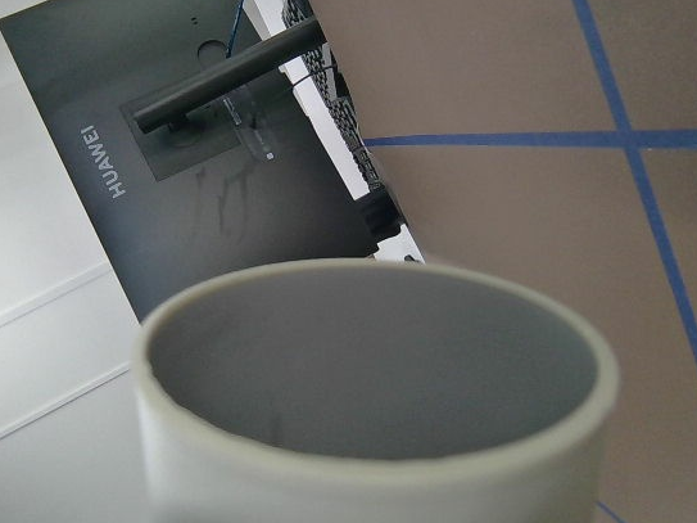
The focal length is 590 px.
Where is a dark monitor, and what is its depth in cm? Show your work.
Position in the image: (188, 171)
Opposite edges: (76, 188), (291, 86)
Apparent size = √((291 − 76)² + (188 − 86)²) = 238 px
True size ≈ 31.6 cm
Depth = focal length × true size / apparent size = 590 × 31.6 / 238 = 78.3 cm
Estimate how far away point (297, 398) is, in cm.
14.9
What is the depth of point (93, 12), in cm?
83.7
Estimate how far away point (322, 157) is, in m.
0.800
